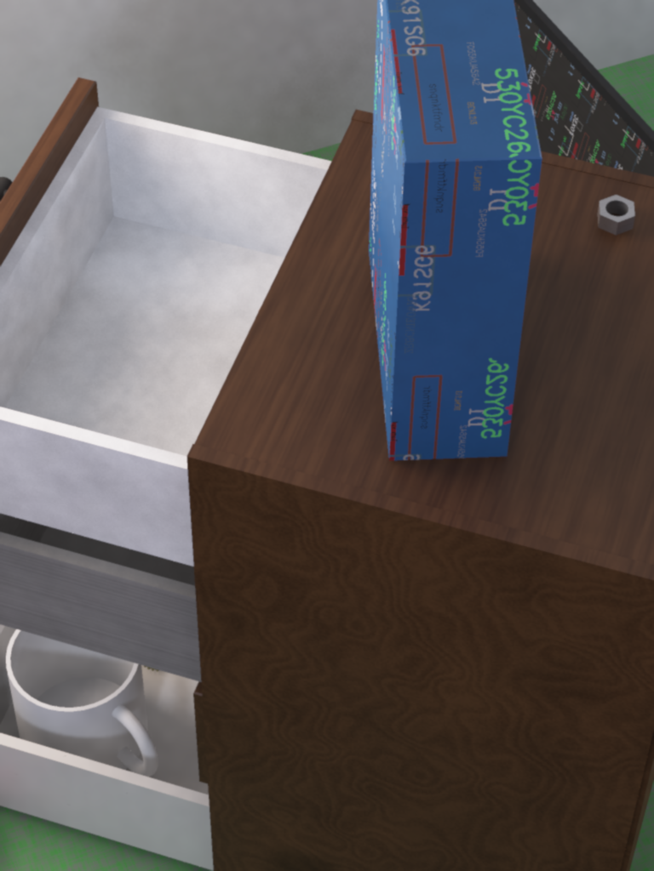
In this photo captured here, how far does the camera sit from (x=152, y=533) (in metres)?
1.155

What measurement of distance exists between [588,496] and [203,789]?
515 millimetres

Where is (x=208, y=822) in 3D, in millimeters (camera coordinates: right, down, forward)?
(-78, 253, 1381)

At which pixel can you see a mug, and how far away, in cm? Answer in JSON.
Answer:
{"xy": [79, 685], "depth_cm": 151.6}

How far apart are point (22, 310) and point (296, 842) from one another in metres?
0.380

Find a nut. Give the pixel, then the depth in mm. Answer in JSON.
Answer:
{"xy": [617, 208], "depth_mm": 1180}

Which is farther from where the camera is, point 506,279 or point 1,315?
point 1,315

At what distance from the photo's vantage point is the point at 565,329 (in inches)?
44.32

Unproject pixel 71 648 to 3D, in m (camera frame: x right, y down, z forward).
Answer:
(-0.180, 0.151, 1.492)

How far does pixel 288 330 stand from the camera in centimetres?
112.3

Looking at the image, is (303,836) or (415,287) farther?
(303,836)

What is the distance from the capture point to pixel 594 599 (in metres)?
1.045

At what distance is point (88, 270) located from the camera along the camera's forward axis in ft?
4.291

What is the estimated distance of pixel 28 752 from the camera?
1.390 meters

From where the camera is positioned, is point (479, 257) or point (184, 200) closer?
point (479, 257)

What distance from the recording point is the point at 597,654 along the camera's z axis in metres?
1.079

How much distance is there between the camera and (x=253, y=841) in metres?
1.348

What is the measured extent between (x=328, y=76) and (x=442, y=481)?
2.831 feet

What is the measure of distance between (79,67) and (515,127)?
86.9 cm
